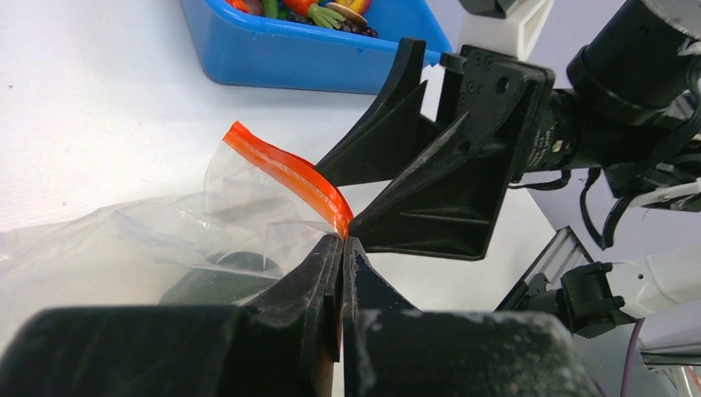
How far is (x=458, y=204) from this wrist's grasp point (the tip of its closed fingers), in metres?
0.08

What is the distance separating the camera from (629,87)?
0.19 metres

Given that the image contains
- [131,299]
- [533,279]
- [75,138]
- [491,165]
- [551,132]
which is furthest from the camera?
[533,279]

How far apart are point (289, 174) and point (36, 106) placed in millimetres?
318

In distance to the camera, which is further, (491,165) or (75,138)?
(75,138)

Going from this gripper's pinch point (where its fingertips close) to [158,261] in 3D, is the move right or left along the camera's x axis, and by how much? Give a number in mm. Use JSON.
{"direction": "left", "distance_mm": 174}

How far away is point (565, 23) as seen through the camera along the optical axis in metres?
0.66

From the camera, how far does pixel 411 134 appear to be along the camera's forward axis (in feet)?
0.85

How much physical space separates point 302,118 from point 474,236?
0.36 metres

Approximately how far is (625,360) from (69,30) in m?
0.99

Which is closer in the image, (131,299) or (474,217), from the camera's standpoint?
(474,217)

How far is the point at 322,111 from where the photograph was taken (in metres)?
0.53

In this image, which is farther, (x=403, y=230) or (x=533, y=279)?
(x=533, y=279)

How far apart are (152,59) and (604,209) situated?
31.73 inches

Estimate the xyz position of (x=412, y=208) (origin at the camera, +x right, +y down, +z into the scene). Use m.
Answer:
(0.030, 0.003, 0.190)

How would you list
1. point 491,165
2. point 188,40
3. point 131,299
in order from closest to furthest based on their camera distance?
point 491,165 < point 131,299 < point 188,40

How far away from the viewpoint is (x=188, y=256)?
13.27 inches

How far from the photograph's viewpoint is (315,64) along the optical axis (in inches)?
18.65

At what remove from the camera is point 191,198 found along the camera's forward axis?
1.199 ft

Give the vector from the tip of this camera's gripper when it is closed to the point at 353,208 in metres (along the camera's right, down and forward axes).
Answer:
(0.002, -0.010, 0.322)

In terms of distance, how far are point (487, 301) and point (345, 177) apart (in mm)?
384

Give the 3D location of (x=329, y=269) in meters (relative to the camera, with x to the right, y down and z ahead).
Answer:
(-0.008, 0.020, 0.107)

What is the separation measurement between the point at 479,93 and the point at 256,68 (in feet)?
1.09

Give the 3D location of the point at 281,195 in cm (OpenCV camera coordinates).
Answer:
(-3.8, -0.4, 18.4)

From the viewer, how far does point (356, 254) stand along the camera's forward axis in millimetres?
119

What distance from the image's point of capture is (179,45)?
44.7cm

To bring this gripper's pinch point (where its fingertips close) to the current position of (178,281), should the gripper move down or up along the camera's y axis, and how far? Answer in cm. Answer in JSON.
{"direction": "down", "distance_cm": 5.5}
